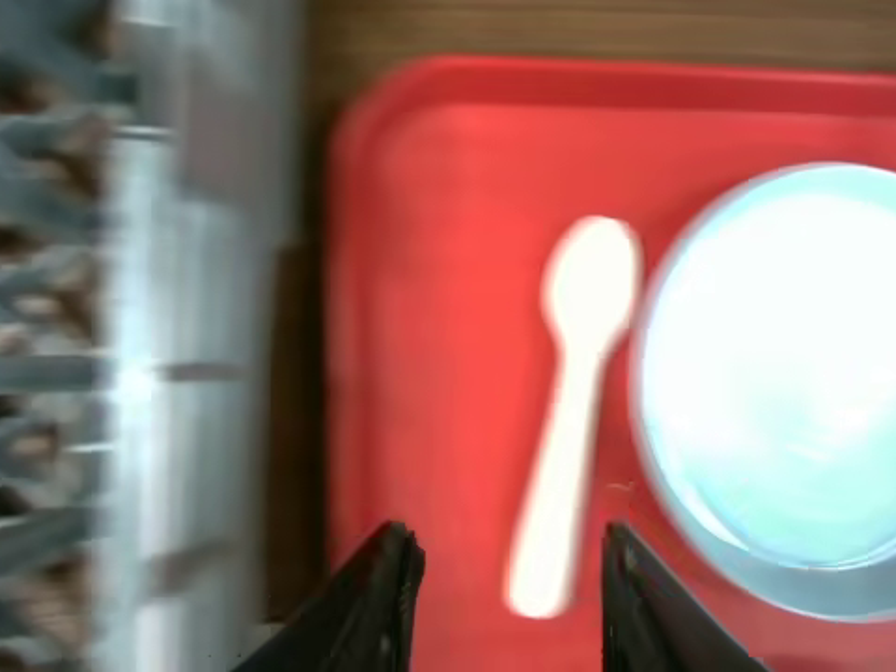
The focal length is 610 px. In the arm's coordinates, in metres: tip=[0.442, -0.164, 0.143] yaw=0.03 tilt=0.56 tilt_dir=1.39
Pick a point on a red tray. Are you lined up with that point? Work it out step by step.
Red tray: pixel (495, 148)
Going straight down, the gripper lands at: (459, 456)
Error right in the picture ≈ 0.013 m
Error up in the picture ≈ 0.127 m
Picture right, in the arm's axes = (cos(yaw), sin(yaw)) = (cos(0.03), sin(0.03)) = (1.000, 0.030)
Picture up, in the arm's axes = (-sin(yaw), cos(yaw)) = (-0.030, 1.000)
Move = error right * picture right + error up * picture up = 0.013 * (1.000, 0.030) + 0.127 * (-0.030, 1.000) = (0.009, 0.127) m
Goal = tip + move = (0.442, -0.164) + (0.009, 0.127) = (0.451, -0.037) m
Distance to move = sqrt(0.009^2 + 0.127^2) = 0.127 m
Lined up (within 0.02 m)? 0.127 >= 0.02, so no
